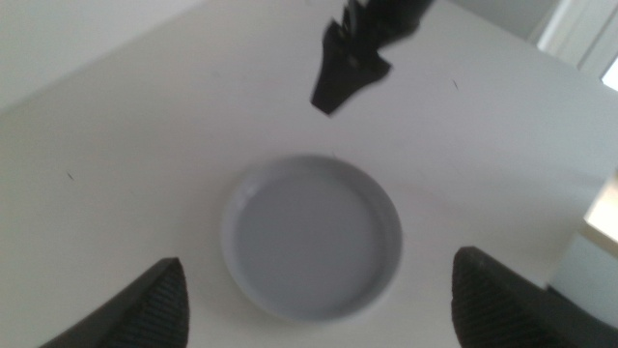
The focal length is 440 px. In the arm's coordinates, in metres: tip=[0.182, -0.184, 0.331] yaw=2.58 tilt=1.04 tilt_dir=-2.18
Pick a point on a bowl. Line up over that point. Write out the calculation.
Bowl: at (319, 261)
Going straight down, the gripper lands: below the image
Error right in the image ≈ 0.029 m
Error up in the image ≈ 0.165 m
Image right, in the arm's axes = (cos(yaw), sin(yaw)) = (cos(2.58), sin(2.58)) = (-0.846, 0.533)
Image up, in the arm's axes = (-sin(yaw), cos(yaw)) = (-0.533, -0.846)
Move = error right × image right + error up × image up = 0.029 × (-0.846, 0.533) + 0.165 × (-0.533, -0.846) = (-0.112, -0.124) m
New position = tip + move = (0.182, -0.184) + (-0.112, -0.124) = (0.070, -0.308) m
Length of the move = √((-0.112)² + (-0.124)²) = 0.167 m
Lined up already (within 0.02 m)? 0.167 ≥ 0.02, so no
